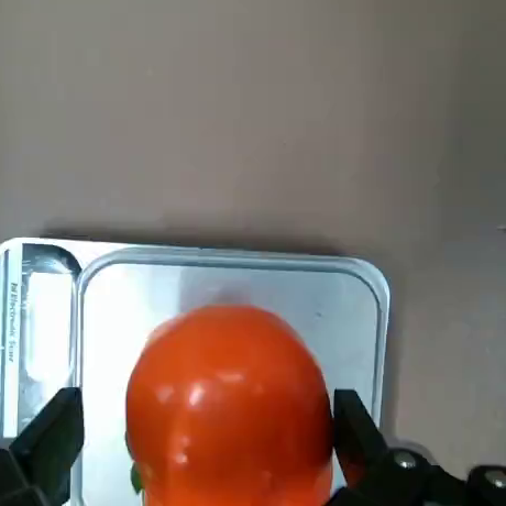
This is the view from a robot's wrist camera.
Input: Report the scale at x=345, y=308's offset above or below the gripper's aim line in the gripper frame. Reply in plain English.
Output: 1.7 centimeters up in the wrist view.
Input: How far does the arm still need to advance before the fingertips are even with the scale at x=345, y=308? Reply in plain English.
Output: 5.2 centimeters in the pointing direction.
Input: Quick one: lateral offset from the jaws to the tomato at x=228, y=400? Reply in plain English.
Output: 0.7 centimeters right, more or less.
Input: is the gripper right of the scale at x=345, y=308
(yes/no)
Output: no
